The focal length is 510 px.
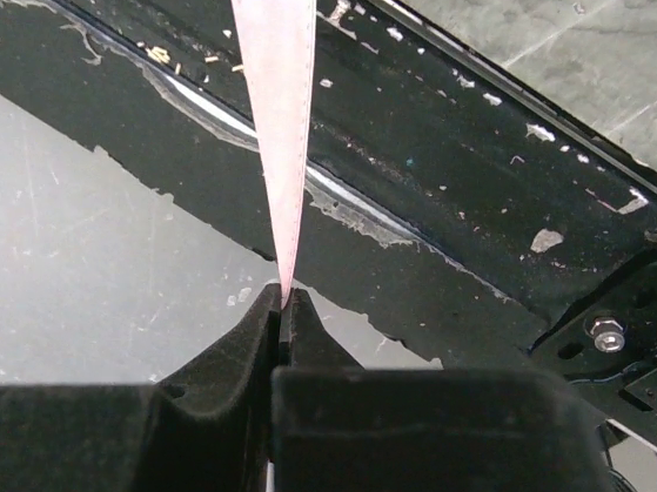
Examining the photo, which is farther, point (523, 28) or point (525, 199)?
point (525, 199)

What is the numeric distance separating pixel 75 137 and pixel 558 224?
0.205 m

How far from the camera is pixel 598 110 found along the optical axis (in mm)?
167

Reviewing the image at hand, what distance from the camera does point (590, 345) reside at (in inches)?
8.19

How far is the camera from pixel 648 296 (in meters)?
0.191

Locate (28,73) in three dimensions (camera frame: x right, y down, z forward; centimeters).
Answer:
(-12.9, -7.4, 21.1)

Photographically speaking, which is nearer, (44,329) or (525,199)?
(525,199)

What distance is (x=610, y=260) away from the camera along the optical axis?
193mm

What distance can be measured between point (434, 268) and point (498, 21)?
0.095 m

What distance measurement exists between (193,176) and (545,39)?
5.64 inches

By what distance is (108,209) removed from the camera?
0.241m

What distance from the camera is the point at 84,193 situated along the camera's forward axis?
240mm

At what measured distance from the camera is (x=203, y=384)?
0.076 m

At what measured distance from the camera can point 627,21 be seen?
5.99 inches

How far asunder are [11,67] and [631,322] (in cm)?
27.4

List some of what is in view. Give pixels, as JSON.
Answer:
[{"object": "narrow pink strip", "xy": [280, 130]}]

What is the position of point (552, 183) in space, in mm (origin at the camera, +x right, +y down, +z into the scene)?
(80, -22, 184)

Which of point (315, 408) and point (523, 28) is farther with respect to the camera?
point (523, 28)
